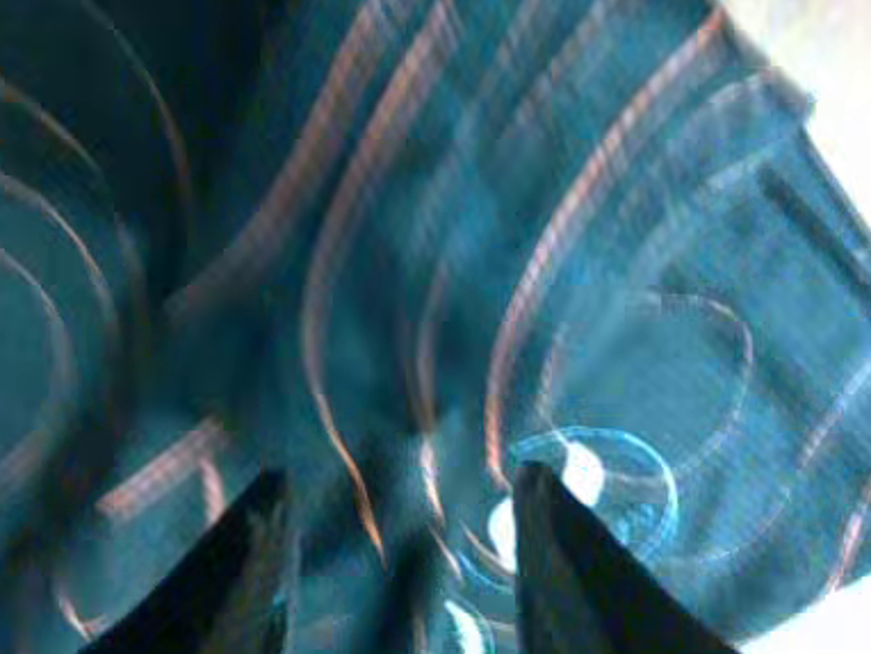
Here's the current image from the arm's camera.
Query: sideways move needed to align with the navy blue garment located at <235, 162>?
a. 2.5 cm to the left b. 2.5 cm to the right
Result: a
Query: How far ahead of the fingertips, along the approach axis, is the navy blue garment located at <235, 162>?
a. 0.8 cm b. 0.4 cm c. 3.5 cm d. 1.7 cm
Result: c
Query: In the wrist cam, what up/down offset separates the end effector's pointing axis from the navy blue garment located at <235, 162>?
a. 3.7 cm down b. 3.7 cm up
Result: b
